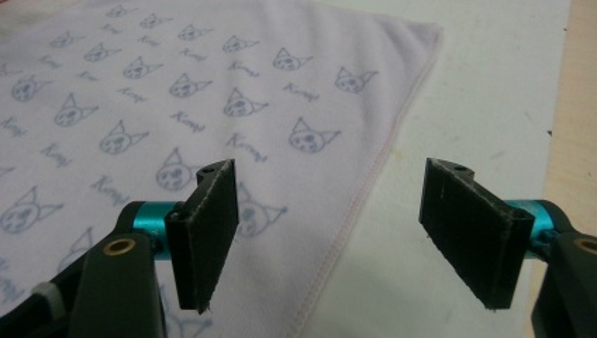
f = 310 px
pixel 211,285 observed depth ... 8cm
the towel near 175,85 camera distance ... 23cm
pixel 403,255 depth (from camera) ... 14cm
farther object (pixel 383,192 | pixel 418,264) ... pixel 383,192
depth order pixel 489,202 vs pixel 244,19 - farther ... pixel 244,19
